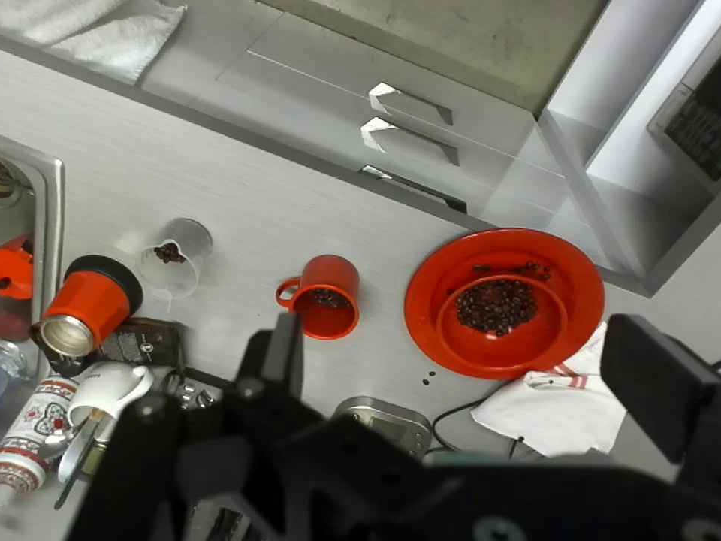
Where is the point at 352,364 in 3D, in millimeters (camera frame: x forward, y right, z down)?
(866, -13, 147)

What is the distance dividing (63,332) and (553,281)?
0.645 metres

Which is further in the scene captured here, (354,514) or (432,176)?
(432,176)

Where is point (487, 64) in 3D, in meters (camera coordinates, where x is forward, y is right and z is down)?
(1.473, 0.336, -0.547)

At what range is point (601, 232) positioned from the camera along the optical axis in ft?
2.963

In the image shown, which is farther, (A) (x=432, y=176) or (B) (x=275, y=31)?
(B) (x=275, y=31)

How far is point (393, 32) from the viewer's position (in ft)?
4.714

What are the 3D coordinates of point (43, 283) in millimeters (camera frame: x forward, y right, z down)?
(802, -468, 19)

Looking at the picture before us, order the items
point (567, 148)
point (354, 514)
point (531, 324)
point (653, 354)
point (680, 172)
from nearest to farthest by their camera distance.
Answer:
point (354, 514), point (653, 354), point (531, 324), point (680, 172), point (567, 148)

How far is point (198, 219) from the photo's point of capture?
0.727 m

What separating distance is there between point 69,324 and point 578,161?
100.0 cm

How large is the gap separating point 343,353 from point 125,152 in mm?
422

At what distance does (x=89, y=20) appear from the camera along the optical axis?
79.6 cm

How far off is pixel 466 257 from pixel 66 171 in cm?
52.6

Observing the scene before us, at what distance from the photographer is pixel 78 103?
0.644 m

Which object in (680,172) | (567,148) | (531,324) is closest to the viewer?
(531,324)

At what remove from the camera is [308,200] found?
699mm

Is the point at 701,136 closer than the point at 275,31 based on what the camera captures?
Yes

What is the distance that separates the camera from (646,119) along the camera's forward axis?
1.060 m

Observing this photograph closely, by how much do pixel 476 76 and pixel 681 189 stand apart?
2.047ft

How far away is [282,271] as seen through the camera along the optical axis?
768mm

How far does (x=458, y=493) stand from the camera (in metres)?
0.081

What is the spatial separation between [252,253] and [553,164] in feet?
2.309
